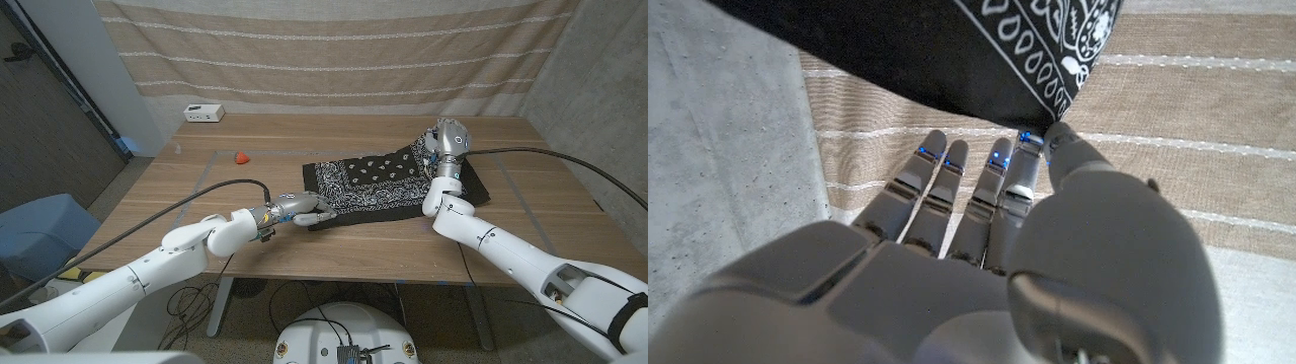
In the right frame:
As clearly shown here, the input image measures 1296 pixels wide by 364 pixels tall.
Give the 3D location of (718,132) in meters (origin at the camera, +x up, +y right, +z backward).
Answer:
(0.068, -0.389, -0.444)

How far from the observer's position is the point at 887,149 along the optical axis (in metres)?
0.55

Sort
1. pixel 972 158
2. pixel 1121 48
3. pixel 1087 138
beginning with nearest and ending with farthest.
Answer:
pixel 1121 48, pixel 1087 138, pixel 972 158

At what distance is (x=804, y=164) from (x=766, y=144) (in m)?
0.09

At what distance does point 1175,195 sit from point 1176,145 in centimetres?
8.0

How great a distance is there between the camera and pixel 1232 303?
451 millimetres

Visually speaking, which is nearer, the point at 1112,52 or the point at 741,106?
the point at 1112,52

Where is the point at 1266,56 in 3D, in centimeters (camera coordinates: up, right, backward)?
(15.5, 39.7, -33.1)

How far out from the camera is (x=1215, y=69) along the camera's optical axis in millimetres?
350

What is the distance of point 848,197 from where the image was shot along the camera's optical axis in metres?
0.62

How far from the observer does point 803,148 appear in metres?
0.59

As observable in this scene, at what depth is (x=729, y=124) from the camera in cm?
45.7

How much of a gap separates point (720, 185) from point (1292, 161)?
0.88m

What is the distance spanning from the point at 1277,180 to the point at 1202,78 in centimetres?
19.5

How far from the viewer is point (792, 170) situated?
57.4 centimetres

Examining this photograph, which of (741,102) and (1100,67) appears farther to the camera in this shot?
(741,102)

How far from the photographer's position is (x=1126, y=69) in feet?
1.25

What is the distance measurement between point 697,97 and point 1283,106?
0.83 meters

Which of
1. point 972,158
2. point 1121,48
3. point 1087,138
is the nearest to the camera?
point 1121,48

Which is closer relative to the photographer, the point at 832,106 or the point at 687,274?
the point at 687,274

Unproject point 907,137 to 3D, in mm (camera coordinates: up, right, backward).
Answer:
(78, -122, -527)

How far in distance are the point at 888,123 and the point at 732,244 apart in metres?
0.33

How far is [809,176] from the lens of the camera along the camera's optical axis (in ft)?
2.01
